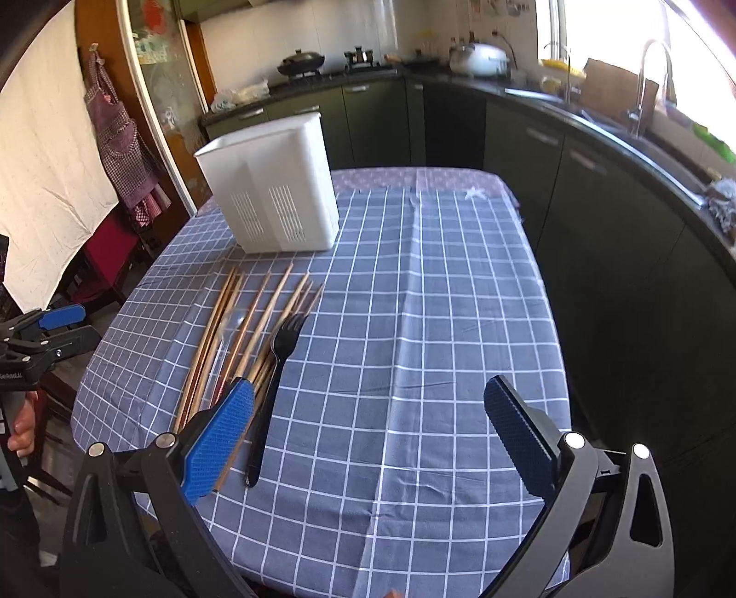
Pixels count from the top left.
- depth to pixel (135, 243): 116.5 centimetres.
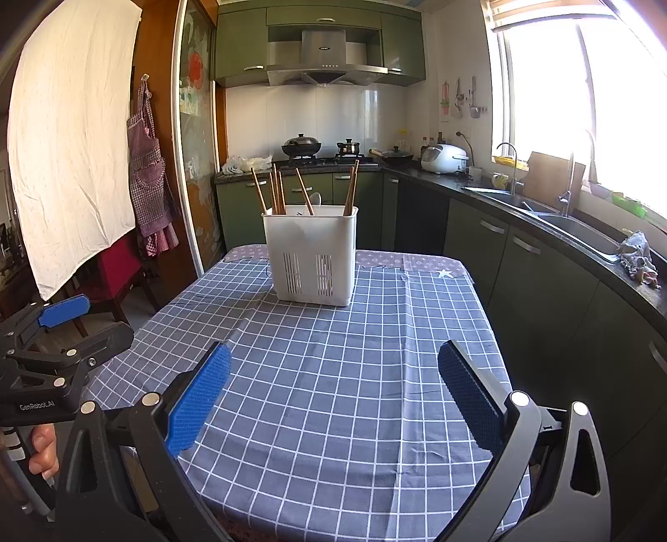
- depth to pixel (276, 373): 31.0 centimetres.
